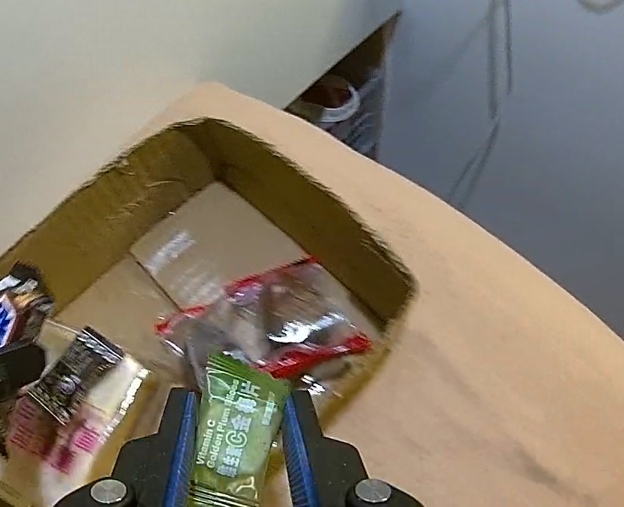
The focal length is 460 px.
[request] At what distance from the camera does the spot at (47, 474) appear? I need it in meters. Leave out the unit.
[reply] 0.174
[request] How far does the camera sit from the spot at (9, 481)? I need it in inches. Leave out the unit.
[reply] 6.6
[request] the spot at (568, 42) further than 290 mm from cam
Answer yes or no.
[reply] yes
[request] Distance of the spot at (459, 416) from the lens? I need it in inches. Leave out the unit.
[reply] 8.9
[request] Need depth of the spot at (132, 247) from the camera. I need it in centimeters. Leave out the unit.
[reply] 27.6
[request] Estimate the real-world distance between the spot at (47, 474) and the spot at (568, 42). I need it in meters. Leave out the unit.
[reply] 0.658
